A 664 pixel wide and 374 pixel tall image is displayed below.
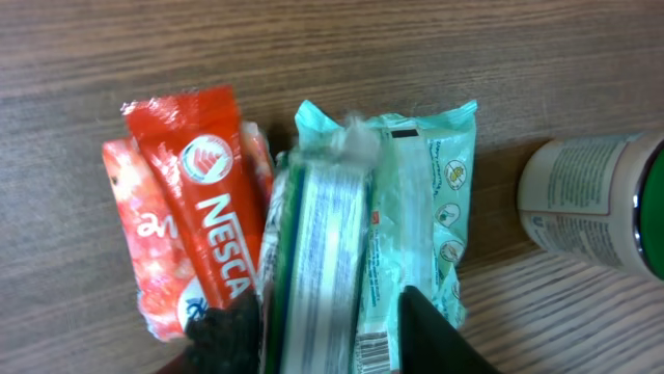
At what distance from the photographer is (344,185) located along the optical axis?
0.089 metres

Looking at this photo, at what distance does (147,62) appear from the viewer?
0.443 feet

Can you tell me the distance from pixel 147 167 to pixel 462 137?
0.396 feet

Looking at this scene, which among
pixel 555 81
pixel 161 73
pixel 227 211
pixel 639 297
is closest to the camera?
pixel 227 211

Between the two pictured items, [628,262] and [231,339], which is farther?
[628,262]

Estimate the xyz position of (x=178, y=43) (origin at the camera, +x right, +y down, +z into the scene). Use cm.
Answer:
(-6.3, -6.0, 13.8)

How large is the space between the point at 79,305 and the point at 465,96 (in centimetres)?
20.0

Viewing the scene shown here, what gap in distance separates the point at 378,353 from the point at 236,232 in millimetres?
67

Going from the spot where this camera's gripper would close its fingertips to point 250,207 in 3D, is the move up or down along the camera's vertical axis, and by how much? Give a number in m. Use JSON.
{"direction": "up", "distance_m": 0.027}

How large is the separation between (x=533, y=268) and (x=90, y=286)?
0.732 ft

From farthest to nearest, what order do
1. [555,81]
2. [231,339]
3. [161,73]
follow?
[555,81], [161,73], [231,339]

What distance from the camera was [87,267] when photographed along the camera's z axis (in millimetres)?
133

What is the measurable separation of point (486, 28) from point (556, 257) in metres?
0.138

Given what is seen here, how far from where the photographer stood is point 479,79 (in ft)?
0.584

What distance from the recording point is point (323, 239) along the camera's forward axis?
88 millimetres

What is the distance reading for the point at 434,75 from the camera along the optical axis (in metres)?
0.170

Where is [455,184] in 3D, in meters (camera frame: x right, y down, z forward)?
(0.054, -0.002, 0.146)

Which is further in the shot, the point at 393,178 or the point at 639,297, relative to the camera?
the point at 639,297

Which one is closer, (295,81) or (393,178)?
(393,178)

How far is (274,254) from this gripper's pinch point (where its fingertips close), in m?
0.022

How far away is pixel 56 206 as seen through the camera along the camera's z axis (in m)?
0.129

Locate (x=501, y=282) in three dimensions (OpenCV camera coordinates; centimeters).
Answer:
(9.5, 5.3, 18.9)

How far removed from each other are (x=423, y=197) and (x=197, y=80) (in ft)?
0.341

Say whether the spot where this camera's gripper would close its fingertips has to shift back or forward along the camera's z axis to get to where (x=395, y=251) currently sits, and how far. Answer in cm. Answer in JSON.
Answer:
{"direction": "forward", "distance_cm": 2.6}

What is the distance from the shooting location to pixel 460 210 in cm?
14.9

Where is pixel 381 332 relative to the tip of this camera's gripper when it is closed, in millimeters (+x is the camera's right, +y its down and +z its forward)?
(18, 18, 25)

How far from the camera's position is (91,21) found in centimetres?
12.9
